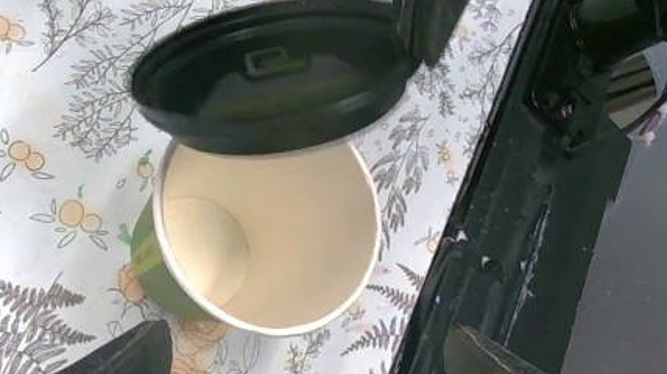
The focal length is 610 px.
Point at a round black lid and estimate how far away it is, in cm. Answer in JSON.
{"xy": [285, 75], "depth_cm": 16.3}
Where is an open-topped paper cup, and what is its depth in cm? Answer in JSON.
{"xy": [261, 243], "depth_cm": 29.7}
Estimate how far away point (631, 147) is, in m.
0.511
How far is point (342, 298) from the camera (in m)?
0.239
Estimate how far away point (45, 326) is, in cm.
27.9
